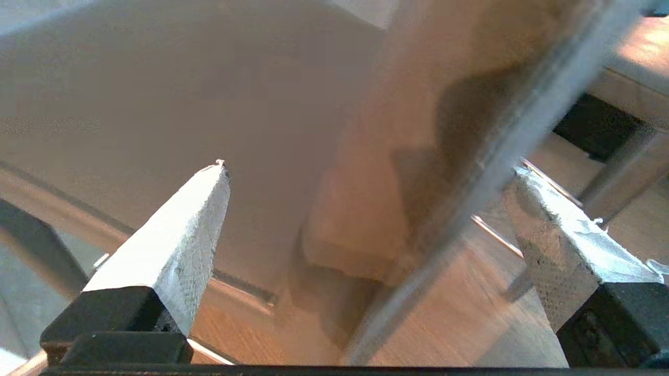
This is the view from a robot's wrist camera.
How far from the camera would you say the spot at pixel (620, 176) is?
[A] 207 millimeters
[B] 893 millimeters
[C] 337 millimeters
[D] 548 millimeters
D
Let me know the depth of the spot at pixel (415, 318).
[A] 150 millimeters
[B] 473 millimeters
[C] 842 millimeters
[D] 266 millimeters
C
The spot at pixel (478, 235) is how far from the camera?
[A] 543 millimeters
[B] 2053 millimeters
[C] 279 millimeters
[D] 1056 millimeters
D
